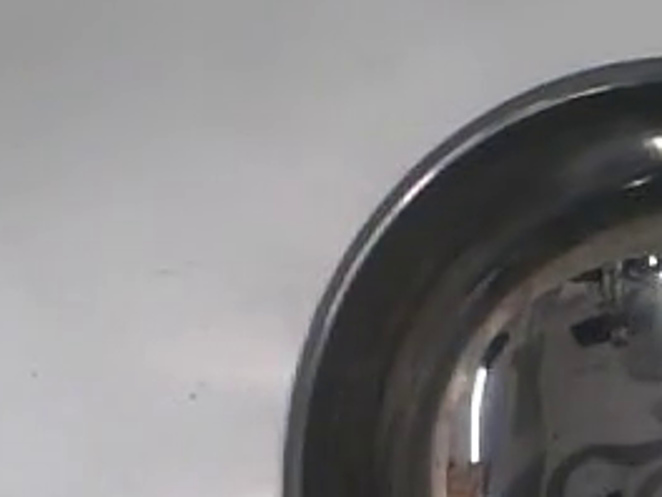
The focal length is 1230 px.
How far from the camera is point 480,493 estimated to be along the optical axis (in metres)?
0.186

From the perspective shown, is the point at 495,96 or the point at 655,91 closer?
the point at 655,91

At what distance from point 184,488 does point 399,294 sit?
6.4 centimetres

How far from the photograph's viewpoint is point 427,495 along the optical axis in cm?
18.3

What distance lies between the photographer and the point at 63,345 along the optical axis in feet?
0.723

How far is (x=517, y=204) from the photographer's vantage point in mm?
184

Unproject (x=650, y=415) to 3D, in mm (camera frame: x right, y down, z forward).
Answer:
(50, 26, 192)

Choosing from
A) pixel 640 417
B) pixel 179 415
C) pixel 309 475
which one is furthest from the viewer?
pixel 179 415

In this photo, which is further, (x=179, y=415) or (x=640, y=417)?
(x=179, y=415)

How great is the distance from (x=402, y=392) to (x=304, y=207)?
60 mm

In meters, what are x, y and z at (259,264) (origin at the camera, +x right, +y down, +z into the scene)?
(-0.013, 0.003, 0.229)

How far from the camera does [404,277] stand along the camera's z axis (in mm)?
178

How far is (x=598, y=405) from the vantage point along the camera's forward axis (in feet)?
0.627

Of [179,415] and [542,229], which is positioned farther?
[179,415]

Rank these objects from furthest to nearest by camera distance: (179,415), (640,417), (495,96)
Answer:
(495,96), (179,415), (640,417)

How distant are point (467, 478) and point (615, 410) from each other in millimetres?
26

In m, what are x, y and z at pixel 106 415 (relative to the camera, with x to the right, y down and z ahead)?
(-0.040, 0.030, 0.219)

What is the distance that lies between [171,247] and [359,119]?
4.4 centimetres

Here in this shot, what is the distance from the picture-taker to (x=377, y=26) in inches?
9.51

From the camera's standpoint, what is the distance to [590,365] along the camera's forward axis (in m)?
0.192

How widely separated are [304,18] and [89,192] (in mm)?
53

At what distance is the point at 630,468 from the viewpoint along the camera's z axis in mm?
190
